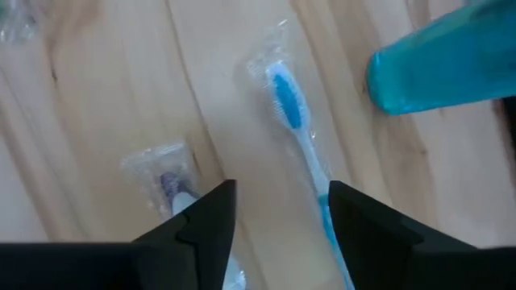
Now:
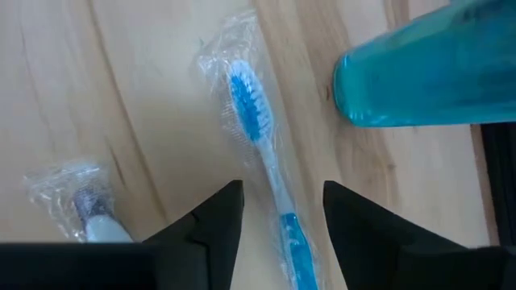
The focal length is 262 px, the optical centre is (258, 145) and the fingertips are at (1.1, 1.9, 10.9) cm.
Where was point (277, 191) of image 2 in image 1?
[315, 175]
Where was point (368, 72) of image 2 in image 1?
[400, 65]
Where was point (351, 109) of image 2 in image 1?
[385, 100]
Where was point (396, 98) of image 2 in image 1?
[426, 86]
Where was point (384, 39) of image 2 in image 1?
[412, 36]
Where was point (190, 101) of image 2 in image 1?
[243, 97]
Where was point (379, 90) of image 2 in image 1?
[411, 80]
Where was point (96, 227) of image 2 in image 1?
[180, 202]
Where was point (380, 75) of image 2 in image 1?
[411, 67]
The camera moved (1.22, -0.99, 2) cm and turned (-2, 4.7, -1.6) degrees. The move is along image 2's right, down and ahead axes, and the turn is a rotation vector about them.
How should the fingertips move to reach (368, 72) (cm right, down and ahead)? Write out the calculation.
Same point in image 1: (400, 65)
Lens distortion: small
Without the rotation = (400, 65) rotated by (2, -4.7, 1.6) degrees = (377, 62)
Disparity in y = 62 - 72 = -10 px
Pixels from centre = 62 - 145 = -83 px
Depth = (focal length * move down - pixels from centre * move ahead) / disparity = (262 * (-0.99) - (-83) * 2) / (-10) = (-259.38 - (-166)) / (-10) = -93.38 / (-10) = 9.3 cm
Right of the camera = (x - centre x) * depth / focal length = (368 - 258) * 9.3 / 262 = 3.9 cm
Down from the camera = (y - centre y) * depth / focal length = (72 - 145) * 9.3 / 262 = -2.6 cm
From the fingertips = (right, down, depth) - fingertips = (3.9, -2.6, 9.3) - (1.1, 1.9, 10.9) = (2.8, -4.5, -1.6) cm
Between the fingers? no
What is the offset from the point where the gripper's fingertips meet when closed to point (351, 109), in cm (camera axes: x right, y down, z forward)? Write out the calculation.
Same point in image 1: (385, 100)
Lens distortion: small
Without the rotation = (385, 100) rotated by (2, -4.7, 1.6) degrees = (361, 95)
Disparity in y = 95 - 109 = -14 px
Pixels from centre = 95 - 145 = -50 px
Depth = (focal length * move down - pixels from centre * move ahead) / disparity = (262 * (-0.99) - (-50) * 2) / (-14) = (-259.38 - (-100)) / (-14) = -159.38 / (-14) = 11.4 cm
Right of the camera = (x - centre x) * depth / focal length = (351 - 258) * 11.4 / 262 = 4.0 cm
Down from the camera = (y - centre y) * depth / focal length = (109 - 145) * 11.4 / 262 = -1.6 cm
From the fingertips = (right, down, depth) - fingertips = (4.0, -1.6, 11.4) - (1.1, 1.9, 10.9) = (2.9, -3.5, 0.5) cm
Between the fingers? no
